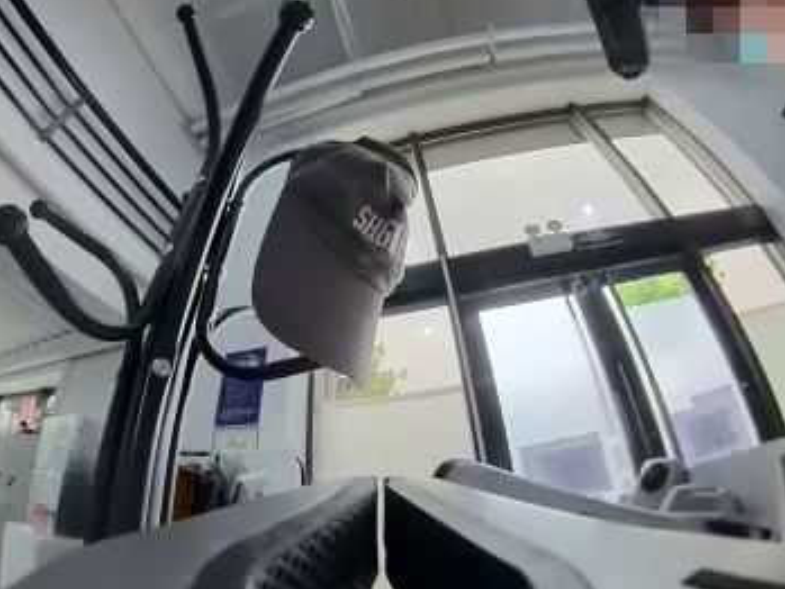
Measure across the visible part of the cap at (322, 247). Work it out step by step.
Real size: about 11.5 cm
Edge pixels: (266, 228), (404, 276)
Apparent size = sqrt((404 - 266)^2 + (276 - 228)^2) = 146 px
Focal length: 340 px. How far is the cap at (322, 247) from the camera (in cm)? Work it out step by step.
Depth = focal length * real size / apparent size = 340 * 11.5 / 146 = 26.8 cm
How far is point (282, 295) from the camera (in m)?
0.231
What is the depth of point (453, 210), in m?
2.562
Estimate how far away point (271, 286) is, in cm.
23.1
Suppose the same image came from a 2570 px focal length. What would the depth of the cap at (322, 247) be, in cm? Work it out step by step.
Depth = focal length * real size / apparent size = 2570 * 11.5 / 146 = 202.4 cm
